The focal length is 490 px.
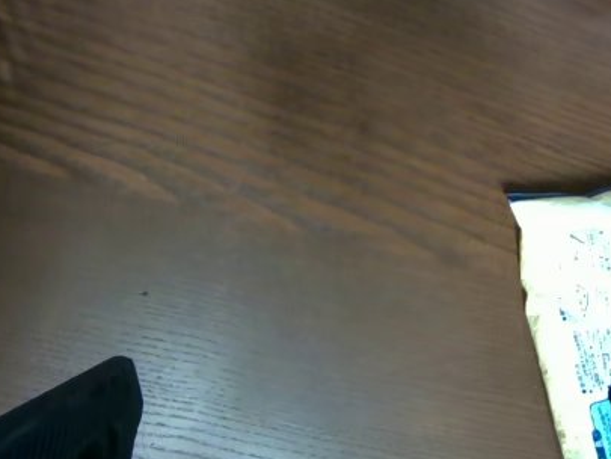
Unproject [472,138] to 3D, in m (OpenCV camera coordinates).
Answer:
(0.109, -0.059, 0.305)

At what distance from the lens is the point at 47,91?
291 mm

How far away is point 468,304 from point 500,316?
0.079ft

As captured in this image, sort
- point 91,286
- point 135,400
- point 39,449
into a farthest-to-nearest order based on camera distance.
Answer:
point 91,286
point 135,400
point 39,449

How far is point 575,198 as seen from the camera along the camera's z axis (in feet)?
0.923

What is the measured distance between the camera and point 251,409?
0.992 feet

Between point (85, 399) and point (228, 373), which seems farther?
point (228, 373)

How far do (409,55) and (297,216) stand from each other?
124mm

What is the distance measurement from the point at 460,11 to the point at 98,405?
0.305 meters

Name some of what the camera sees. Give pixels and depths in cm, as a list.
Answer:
- cream packet (610, 304): 27.8 cm

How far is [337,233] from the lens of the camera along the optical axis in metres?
0.302

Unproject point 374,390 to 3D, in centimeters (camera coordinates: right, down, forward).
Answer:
(4.4, 10.0, 30.6)

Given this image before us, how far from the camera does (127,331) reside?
0.297 metres

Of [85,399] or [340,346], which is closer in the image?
[85,399]

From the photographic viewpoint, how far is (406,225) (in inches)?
11.98

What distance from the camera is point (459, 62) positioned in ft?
0.994

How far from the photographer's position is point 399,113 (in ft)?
0.990

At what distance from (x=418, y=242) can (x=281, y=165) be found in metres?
0.098
